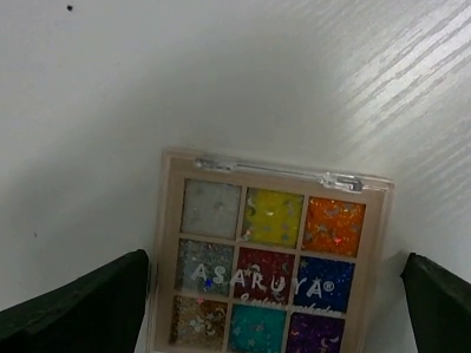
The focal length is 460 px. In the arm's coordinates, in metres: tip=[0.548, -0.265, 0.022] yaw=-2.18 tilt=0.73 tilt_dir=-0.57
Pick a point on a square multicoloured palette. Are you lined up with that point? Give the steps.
Square multicoloured palette: pixel (270, 268)
Where the gripper would land, going straight down: (276, 262)
Gap right in the image: about -0.002 m
Gap up in the image: about -0.001 m
Image right, in the arm's axes = (cos(yaw), sin(yaw)) = (cos(-2.18), sin(-2.18)) = (-0.572, -0.820)
Image up, in the arm's axes = (-sin(yaw), cos(yaw)) = (0.820, -0.572)
Move = gap right * image right + gap up * image up = -0.002 * (-0.572, -0.820) + (-0.001) * (0.820, -0.572) = (0.000, 0.002) m
Target = tip + move = (0.548, -0.265) + (0.000, 0.002) = (0.548, -0.263) m
Distance to move = sqrt(0.000^2 + 0.002^2) = 0.002 m
Lined up (within 0.02 m)? 0.002 < 0.02, so yes
